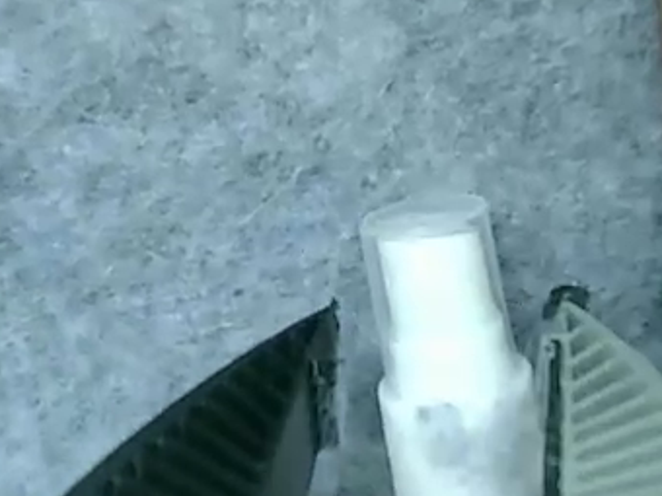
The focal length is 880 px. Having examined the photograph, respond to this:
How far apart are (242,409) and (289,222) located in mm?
30

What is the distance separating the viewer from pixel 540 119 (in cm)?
12.0

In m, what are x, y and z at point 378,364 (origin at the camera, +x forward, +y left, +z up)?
(0.136, -0.007, -0.018)

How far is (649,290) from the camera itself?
127mm

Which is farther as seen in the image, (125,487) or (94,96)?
(94,96)

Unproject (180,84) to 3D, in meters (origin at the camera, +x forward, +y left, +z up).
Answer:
(0.124, 0.021, 0.023)

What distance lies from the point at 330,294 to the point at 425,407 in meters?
0.024

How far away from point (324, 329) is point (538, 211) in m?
0.035

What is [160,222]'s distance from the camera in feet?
0.432

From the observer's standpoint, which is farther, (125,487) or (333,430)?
(333,430)

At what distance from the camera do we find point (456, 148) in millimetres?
123

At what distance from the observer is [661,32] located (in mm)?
115

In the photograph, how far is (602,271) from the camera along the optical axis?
0.127 m

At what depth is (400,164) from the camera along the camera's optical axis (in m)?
0.125

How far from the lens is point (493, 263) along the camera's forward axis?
11.7 centimetres

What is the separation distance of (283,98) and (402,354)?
0.129ft

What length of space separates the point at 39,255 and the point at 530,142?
2.95 inches

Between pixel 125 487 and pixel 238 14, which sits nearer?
pixel 125 487

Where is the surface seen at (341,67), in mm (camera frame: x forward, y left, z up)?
(121, -1, 25)

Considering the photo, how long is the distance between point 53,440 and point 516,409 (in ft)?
0.250

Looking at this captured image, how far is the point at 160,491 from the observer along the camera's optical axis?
0.321 ft
